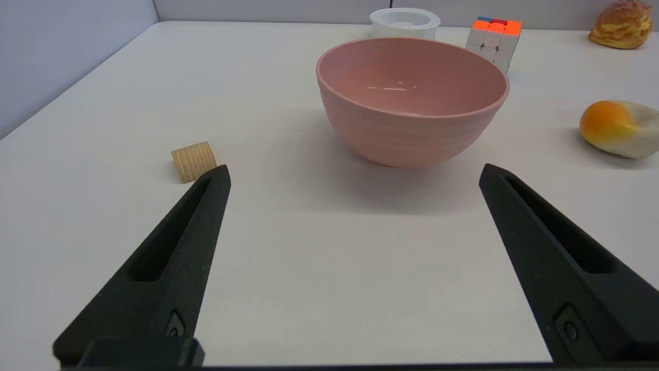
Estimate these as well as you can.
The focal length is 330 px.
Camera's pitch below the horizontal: 42 deg
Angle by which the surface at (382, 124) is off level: 78 deg
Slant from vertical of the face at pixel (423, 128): 12 deg
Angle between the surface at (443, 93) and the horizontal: 68 deg
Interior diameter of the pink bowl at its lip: 5.6 inches
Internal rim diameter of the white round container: 3.5 inches
